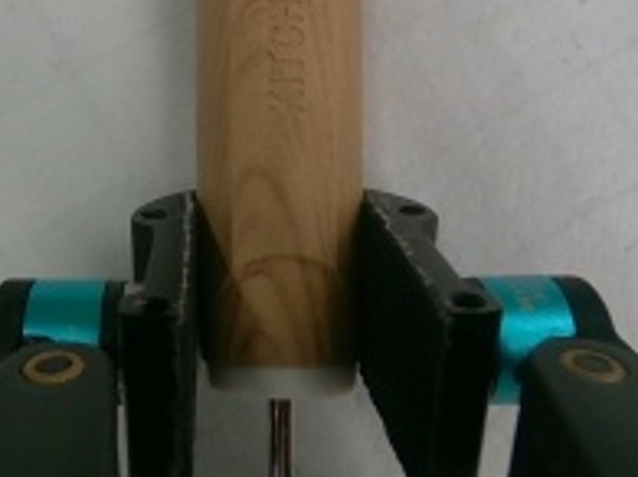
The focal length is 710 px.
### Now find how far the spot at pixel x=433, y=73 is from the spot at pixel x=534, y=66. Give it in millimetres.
16

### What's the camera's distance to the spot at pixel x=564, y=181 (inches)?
4.7

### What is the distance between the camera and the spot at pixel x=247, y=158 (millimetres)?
85

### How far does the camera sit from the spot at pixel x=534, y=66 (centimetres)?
11.9

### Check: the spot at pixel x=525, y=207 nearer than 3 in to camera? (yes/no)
no

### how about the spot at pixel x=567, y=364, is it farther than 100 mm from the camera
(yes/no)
no

